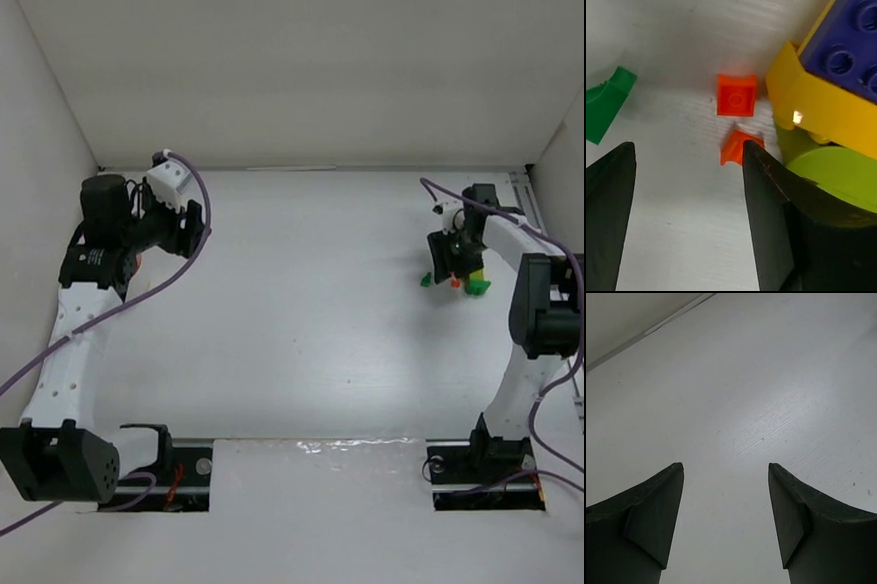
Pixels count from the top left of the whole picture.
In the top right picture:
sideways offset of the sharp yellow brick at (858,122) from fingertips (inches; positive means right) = 2.4
